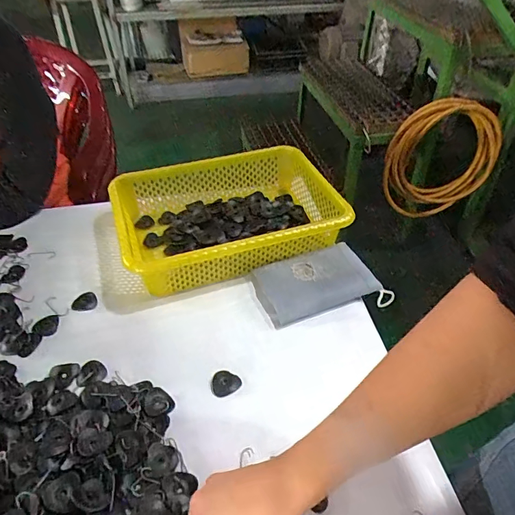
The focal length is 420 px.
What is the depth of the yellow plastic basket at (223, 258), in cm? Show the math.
Opposite edges: (119, 254), (354, 210)
True size: about 40.8 cm
Size in the image = sqrt((354 - 119)^2 + (254 - 210)^2) = 239 px
Distance = focal length * true size / size in the image = 420 * 40.8 / 239 = 71.7 cm
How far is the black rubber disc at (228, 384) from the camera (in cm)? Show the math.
Opposite edges: (210, 384), (242, 384)
True size: about 4.0 cm
Size in the image = 242 - 210 = 32 px
Distance = focal length * true size / size in the image = 420 * 4.0 / 32 = 52.5 cm
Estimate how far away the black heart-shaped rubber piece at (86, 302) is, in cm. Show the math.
Opposite edges: (71, 304), (97, 304)
True size: about 3.9 cm
Size in the image = 97 - 71 = 26 px
Distance = focal length * true size / size in the image = 420 * 3.9 / 26 = 63.0 cm
